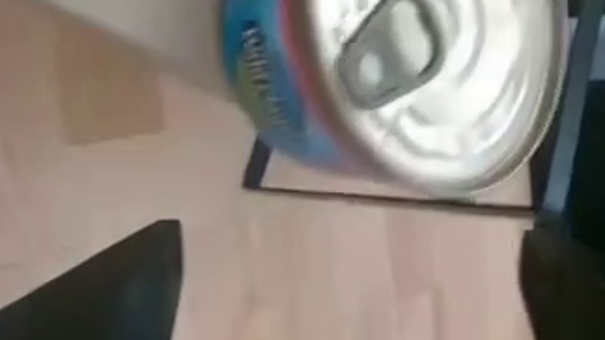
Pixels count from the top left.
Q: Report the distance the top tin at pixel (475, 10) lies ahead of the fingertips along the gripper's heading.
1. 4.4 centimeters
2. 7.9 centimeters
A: 1.
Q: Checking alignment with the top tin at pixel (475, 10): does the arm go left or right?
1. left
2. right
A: 2.
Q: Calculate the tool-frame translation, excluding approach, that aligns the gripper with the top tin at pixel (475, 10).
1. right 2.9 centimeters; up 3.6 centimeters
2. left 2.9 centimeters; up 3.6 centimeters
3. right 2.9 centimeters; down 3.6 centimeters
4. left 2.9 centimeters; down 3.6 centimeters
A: 1.
